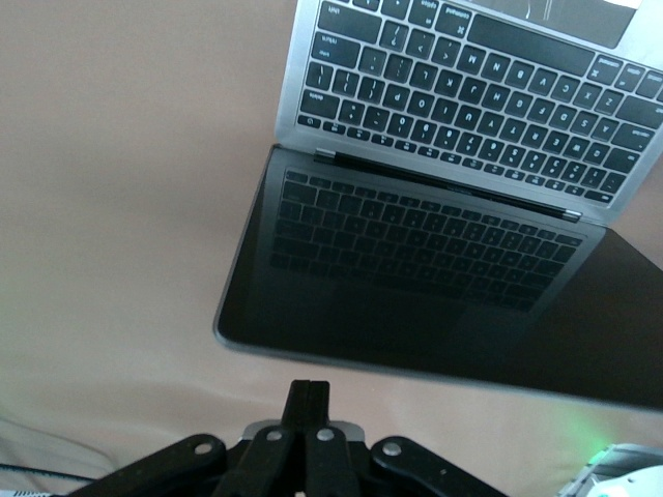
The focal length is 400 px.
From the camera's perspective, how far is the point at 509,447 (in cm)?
51.7

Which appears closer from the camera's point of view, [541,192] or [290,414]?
[290,414]

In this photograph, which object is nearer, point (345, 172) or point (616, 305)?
point (616, 305)

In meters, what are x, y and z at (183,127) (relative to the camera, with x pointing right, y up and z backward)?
(-0.112, 0.093, -0.297)

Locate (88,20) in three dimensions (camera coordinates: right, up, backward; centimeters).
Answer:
(-16.0, 15.2, -25.9)

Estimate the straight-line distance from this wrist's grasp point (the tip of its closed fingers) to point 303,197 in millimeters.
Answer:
123

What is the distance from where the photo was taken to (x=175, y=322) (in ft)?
1.269

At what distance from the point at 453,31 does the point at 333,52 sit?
0.081 meters

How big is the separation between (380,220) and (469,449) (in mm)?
411

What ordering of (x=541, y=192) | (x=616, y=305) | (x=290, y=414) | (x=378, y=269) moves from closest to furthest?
(x=290, y=414) < (x=378, y=269) < (x=616, y=305) < (x=541, y=192)

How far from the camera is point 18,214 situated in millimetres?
325

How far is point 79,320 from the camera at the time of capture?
15.02 inches

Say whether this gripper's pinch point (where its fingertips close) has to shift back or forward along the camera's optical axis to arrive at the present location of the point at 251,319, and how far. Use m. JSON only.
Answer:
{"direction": "back", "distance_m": 0.021}

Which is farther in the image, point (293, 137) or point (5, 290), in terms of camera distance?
point (5, 290)

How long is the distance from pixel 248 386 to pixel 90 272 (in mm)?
195

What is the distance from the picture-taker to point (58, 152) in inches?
11.86

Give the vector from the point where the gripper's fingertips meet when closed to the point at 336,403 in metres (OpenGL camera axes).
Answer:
(0.012, -0.108, -0.290)

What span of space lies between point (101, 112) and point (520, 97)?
1.001 feet

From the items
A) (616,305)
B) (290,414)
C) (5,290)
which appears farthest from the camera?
(5,290)

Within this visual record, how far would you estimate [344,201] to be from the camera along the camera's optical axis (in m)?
0.251

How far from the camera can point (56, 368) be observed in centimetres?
41.1

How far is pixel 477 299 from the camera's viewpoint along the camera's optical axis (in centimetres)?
19.5

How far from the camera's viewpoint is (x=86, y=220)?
0.330m

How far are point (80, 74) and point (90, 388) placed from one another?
1.056 feet

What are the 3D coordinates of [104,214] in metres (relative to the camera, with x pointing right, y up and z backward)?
(-0.190, 0.032, -0.329)

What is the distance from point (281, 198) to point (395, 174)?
0.120 m

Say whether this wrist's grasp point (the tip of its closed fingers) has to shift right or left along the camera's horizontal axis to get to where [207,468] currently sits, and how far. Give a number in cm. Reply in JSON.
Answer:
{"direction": "left", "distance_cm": 2.3}
